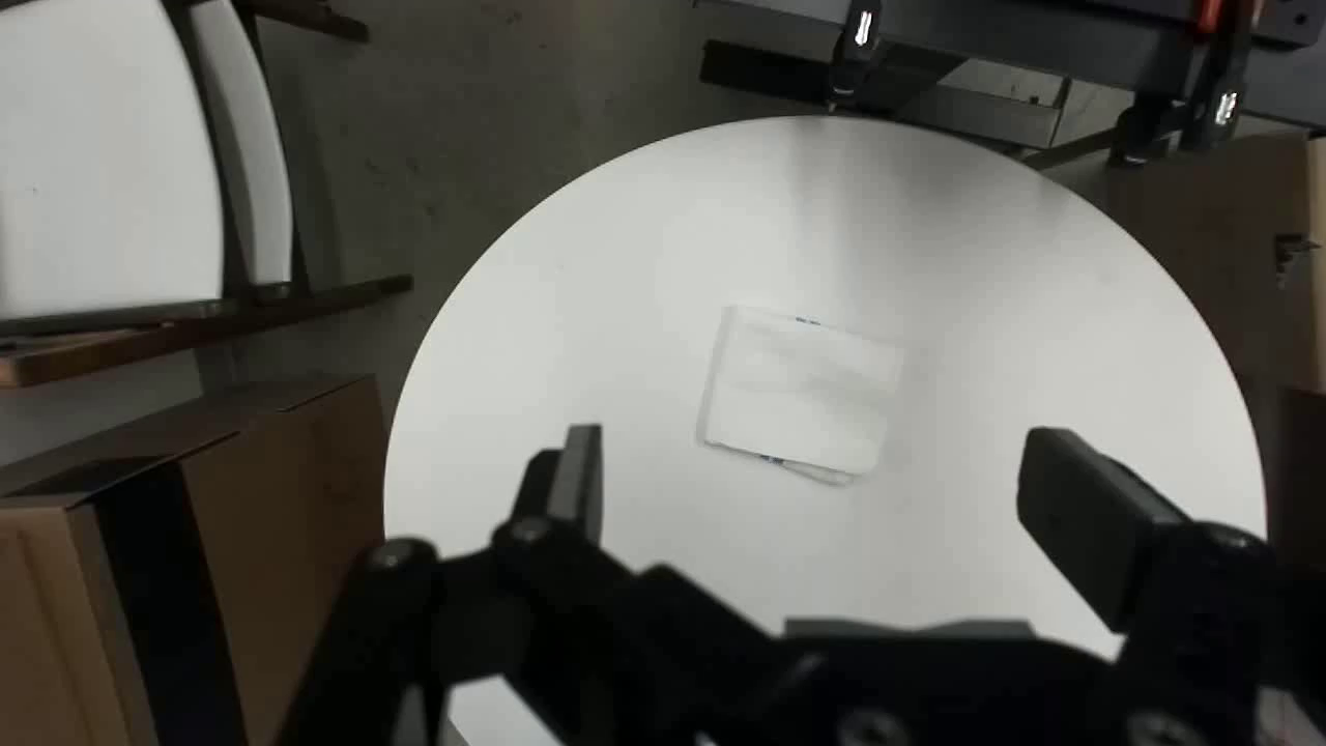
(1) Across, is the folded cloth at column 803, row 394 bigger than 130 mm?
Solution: yep
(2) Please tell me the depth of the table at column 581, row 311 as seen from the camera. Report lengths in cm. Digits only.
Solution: 77.0
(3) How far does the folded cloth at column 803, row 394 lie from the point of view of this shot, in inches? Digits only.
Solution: 29.1
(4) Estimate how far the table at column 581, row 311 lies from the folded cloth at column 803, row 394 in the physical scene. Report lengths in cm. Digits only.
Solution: 23.6
